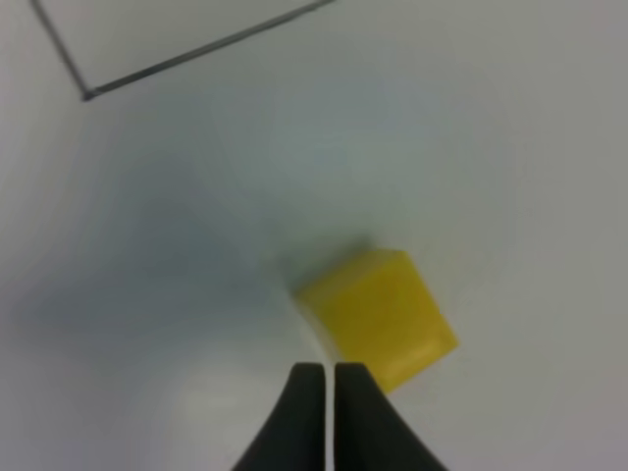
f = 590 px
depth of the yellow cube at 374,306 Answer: 8.4 in.
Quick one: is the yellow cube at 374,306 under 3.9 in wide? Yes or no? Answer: Yes.
